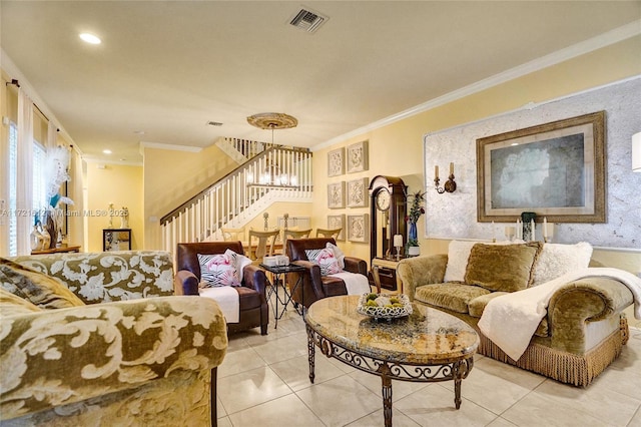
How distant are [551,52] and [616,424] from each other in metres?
3.04

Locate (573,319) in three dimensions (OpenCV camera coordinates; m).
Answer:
(1.64, 0.69, 2.04)

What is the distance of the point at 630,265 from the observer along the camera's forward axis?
266 cm

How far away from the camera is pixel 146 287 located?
2.25 meters

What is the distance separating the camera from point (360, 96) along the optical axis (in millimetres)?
4016

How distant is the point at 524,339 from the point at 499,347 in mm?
235

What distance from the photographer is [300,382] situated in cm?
218

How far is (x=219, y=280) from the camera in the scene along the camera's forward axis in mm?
3215

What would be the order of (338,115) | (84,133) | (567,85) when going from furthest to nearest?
(84,133)
(338,115)
(567,85)

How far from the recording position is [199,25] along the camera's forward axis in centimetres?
252

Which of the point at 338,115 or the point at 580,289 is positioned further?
the point at 338,115

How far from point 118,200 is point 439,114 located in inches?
310

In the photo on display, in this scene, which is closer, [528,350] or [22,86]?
[528,350]

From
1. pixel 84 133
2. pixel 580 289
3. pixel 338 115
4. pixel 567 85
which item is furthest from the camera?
pixel 84 133

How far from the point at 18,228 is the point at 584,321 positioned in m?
4.85

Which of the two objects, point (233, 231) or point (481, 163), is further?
point (233, 231)

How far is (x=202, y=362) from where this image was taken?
3.09 feet

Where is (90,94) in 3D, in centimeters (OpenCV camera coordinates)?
(-284, -146, 388)

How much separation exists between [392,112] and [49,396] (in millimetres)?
4638

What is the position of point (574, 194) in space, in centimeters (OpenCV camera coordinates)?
(238, -17, 295)

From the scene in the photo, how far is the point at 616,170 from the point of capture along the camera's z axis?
271 centimetres

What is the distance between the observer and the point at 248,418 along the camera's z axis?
1.79m

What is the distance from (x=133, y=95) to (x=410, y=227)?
392 cm
